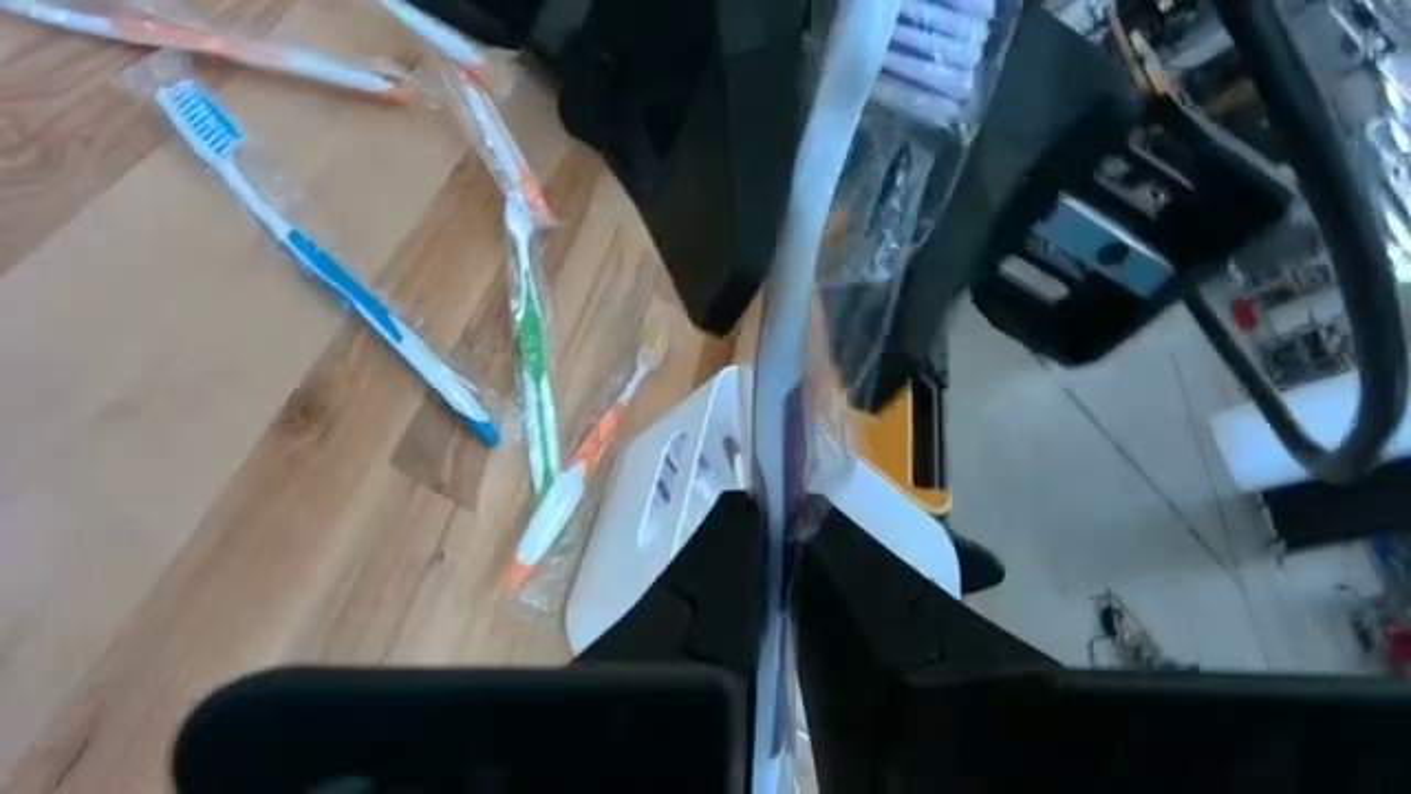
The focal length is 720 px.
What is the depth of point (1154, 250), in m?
0.15
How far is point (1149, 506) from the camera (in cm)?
397.8
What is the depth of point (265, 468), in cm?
25.6
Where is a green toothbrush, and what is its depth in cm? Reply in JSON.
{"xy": [532, 329], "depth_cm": 36.2}
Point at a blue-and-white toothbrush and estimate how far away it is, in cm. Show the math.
Pixel: (208, 129)
Endpoints: (168, 84), (495, 445)
Size in the image = sqrt((495 - 168)^2 + (445 - 84)^2) = 487 px
Physical size: about 19.3 cm
Depth = focal length * physical size / size in the image = 720 * 19.3 / 487 = 28.5 cm
